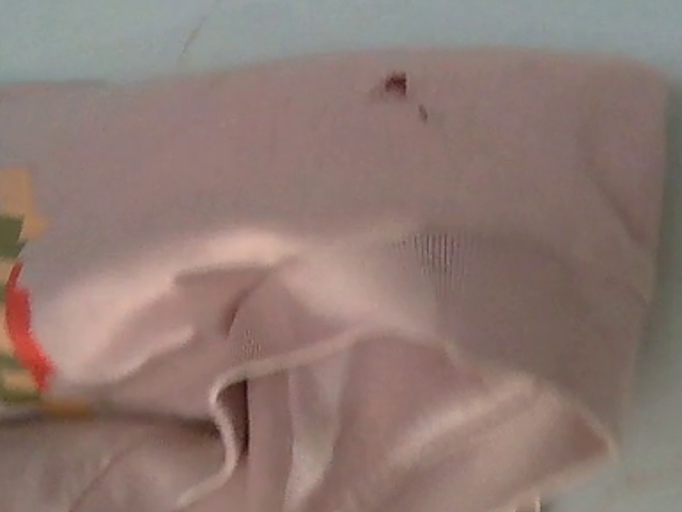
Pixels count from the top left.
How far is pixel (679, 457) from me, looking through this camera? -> About 13.0 centimetres.
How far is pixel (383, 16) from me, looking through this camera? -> About 16.7 centimetres.
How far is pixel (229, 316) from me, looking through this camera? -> About 17.0 centimetres.
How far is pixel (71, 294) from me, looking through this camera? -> About 18.5 centimetres.
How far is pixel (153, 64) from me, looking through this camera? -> About 21.9 centimetres.
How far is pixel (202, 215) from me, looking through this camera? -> About 15.8 centimetres.
